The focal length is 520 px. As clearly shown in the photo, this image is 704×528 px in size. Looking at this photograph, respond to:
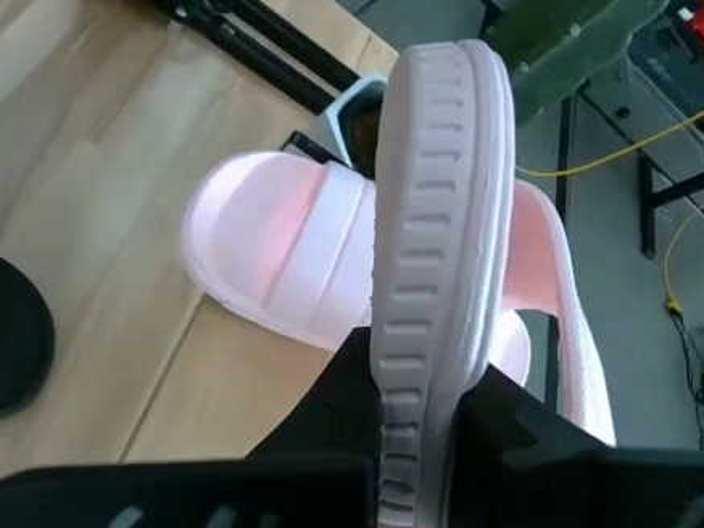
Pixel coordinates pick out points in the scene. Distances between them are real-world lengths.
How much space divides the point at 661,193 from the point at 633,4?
3192mm

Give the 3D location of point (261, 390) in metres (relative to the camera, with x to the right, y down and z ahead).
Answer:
(-0.048, 0.067, 0.276)

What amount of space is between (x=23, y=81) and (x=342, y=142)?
0.845 feet

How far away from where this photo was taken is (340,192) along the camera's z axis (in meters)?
0.279

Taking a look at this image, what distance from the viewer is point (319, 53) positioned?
23.05 inches

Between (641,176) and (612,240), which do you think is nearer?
(612,240)

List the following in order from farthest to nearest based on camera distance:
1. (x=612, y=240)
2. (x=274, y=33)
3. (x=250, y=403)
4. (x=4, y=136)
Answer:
(x=612, y=240) → (x=274, y=33) → (x=4, y=136) → (x=250, y=403)

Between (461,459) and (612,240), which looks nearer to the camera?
(461,459)

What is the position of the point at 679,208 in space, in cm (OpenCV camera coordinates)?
(207.8, -35.2, 327.2)

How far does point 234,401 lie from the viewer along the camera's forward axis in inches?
10.50

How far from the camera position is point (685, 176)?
3446 mm

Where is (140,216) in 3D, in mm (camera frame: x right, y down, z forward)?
(-172, -39, 428)

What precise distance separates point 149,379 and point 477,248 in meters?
0.367

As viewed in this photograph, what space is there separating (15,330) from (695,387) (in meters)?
3.166

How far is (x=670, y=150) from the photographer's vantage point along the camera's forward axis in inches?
136.31

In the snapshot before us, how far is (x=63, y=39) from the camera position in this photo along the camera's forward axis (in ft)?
1.445

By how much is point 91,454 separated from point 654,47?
11.815 feet

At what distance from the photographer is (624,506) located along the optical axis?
0.040 meters

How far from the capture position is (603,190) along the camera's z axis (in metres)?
2.823

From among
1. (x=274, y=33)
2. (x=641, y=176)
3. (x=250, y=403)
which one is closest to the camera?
(x=250, y=403)

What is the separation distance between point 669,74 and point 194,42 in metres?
3.494

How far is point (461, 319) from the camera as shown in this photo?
78 mm

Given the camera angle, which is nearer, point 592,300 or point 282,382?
point 282,382
